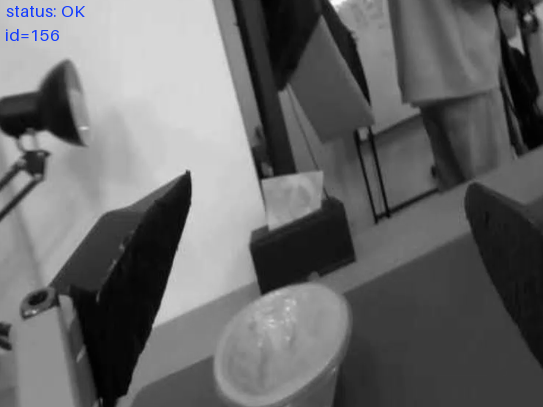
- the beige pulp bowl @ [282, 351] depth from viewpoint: 449 millimetres.
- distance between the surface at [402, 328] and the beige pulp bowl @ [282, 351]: 159 millimetres.
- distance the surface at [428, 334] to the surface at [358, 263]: 267 millimetres.
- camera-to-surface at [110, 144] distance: 907 millimetres.
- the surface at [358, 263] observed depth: 692 millimetres.
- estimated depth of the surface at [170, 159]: 910 millimetres.
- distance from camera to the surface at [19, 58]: 870 millimetres.
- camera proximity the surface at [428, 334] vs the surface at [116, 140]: The surface at [428, 334].
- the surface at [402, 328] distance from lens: 455 millimetres.
